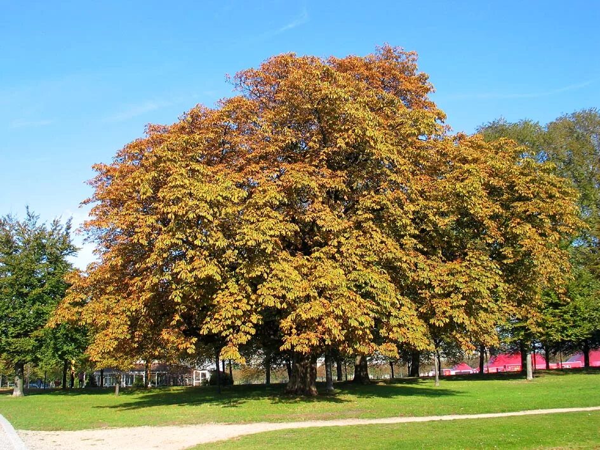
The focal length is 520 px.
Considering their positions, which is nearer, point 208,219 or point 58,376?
point 208,219

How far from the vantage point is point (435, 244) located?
21.8 metres

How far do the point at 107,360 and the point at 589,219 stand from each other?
34.5 meters

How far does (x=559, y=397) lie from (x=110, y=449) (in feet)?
53.9

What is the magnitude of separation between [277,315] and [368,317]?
4918 mm

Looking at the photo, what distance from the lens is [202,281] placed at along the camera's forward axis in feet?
60.0

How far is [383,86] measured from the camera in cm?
2480

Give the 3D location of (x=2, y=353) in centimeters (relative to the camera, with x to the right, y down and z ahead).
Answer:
(-1988, 856, 3444)

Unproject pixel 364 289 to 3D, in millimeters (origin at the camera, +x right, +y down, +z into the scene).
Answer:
(2281, 2281, 18172)

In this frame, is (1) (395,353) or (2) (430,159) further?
(2) (430,159)

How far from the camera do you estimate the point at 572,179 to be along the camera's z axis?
1572 inches

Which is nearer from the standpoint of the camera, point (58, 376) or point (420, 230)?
point (420, 230)

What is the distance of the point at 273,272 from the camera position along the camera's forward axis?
57.8 ft

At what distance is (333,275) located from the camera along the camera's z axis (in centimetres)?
1747

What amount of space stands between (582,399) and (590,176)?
27.3 meters

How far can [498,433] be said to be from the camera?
11461 mm

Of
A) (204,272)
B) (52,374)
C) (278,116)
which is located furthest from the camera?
(52,374)

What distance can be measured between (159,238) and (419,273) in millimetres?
9665

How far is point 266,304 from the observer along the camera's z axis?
17.5 meters

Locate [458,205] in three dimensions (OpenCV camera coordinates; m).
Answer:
(6.26, -0.75, 20.36)

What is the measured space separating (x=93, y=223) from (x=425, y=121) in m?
14.2

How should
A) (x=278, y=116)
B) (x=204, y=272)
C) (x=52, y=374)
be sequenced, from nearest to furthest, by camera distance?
(x=204, y=272) → (x=278, y=116) → (x=52, y=374)

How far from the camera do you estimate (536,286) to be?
2350cm
